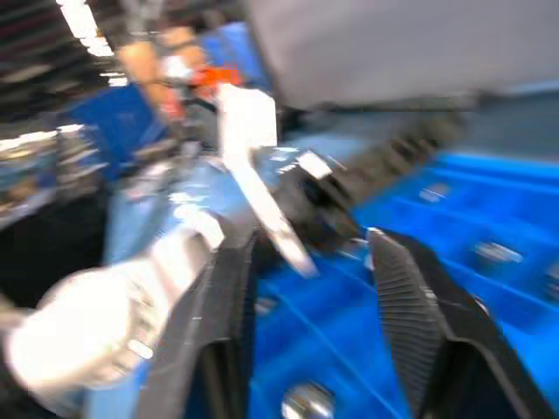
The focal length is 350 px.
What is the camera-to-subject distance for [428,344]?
6.6 cm

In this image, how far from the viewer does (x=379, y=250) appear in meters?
0.096

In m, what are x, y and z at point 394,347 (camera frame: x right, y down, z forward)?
(0.030, 0.034, 0.083)

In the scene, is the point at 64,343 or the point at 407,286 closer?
the point at 407,286

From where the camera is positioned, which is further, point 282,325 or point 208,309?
point 282,325

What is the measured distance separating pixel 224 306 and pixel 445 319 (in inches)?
1.65

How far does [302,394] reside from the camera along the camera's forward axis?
0.683 feet

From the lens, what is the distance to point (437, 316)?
0.211 ft

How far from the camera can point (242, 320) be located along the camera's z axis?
0.221ft

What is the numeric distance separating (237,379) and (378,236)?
0.054m

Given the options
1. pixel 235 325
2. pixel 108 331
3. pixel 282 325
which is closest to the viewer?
pixel 235 325

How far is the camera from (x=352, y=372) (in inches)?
8.49

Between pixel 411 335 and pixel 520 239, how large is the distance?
9.13 inches

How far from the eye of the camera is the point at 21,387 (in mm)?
211

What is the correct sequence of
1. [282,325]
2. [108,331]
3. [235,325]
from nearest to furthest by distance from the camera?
[235,325], [108,331], [282,325]

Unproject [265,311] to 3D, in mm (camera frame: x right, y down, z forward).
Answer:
(-6, 84, 281)

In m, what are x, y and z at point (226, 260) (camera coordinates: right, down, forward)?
(-0.011, 0.012, 0.081)

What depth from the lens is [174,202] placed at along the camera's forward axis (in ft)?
2.188

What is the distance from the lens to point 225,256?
3.27 inches

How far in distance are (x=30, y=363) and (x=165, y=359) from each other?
20.8 cm

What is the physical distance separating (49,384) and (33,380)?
0.010 m

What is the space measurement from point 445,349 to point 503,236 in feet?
0.796

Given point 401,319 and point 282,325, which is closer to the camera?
point 401,319
